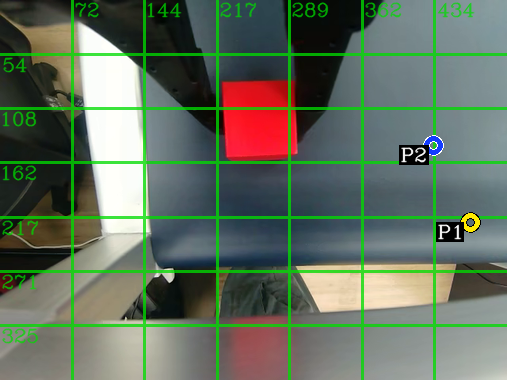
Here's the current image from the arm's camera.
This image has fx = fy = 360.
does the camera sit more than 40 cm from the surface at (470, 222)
No
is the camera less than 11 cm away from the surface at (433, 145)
No
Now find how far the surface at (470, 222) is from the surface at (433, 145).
5.4 cm
